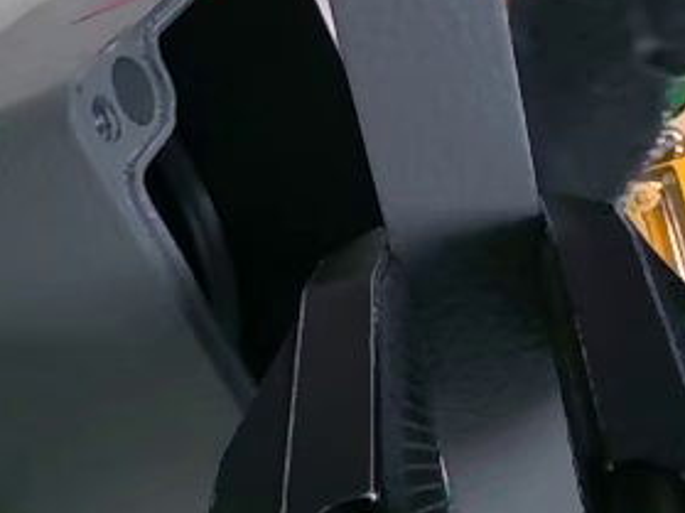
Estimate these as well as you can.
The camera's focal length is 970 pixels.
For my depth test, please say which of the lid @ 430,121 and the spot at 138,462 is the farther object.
spot at 138,462
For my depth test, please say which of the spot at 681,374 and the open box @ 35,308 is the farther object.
open box @ 35,308
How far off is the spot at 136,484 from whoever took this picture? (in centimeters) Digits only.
11.5
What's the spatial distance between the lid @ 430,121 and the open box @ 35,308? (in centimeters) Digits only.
4.6
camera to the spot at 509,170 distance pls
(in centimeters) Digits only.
9.0
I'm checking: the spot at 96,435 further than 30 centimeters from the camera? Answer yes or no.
no
